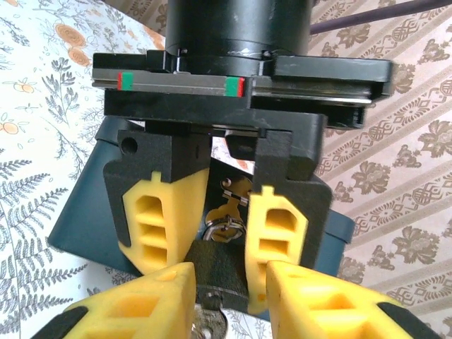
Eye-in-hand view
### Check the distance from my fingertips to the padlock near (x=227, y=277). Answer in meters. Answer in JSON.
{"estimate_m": 0.02}

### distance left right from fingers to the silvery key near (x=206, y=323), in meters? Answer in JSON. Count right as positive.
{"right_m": -0.01}

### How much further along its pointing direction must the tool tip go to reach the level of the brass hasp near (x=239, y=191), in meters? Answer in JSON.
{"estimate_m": 0.07}

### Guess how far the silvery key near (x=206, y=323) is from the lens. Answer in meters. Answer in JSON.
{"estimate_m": 0.10}

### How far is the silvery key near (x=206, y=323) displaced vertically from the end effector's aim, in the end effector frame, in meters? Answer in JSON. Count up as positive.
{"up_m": -0.02}

